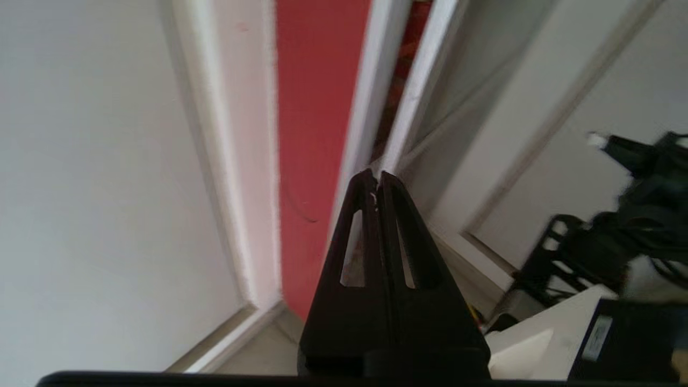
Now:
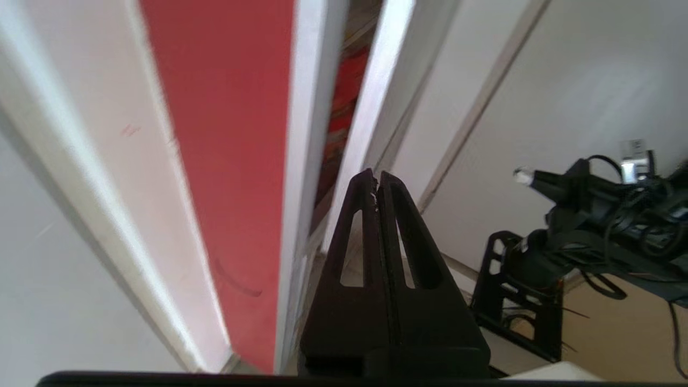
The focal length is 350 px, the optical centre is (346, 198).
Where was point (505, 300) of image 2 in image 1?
[555, 277]
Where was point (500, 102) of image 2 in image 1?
[597, 96]
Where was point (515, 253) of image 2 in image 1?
[576, 233]
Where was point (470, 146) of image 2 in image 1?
[555, 142]
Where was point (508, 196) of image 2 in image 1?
[589, 205]
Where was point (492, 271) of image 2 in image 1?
[547, 247]
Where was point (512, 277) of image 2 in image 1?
[569, 255]
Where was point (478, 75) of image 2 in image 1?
[578, 64]
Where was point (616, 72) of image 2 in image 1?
out of view
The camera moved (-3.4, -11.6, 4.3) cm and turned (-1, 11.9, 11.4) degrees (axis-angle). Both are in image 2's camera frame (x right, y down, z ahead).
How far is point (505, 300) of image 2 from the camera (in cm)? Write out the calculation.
Same point in image 1: (555, 277)
Lens distortion: small
With the camera's turn undone = (555, 277) rotated by (1, -11.9, -11.4) degrees = (475, 232)
Disparity in y = 232 - 300 = -68 px
Pixels from centre = 232 - 198 = 34 px
Depth = (focal length × move down - pixels from centre × move ahead) / disparity = (350 × (-11.6) - 34 × 4.3) / (-68) = (-4060 - 146.2) / (-68) = -4206.2 / (-68) = 61.9 cm
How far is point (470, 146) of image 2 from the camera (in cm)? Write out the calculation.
Same point in image 1: (555, 142)
Lens distortion: small
With the camera's turn undone = (555, 142) rotated by (1, -11.9, -11.4) degrees = (453, 111)
Disparity in y = 111 - 146 = -35 px
Pixels from centre = 111 - 198 = -87 px
Depth = (focal length × move down - pixels from centre × move ahead) / disparity = (350 × (-11.6) - (-87) × 4.3) / (-35) = (-4060 - (-374.1)) / (-35) = -3685.9 / (-35) = 105.3 cm
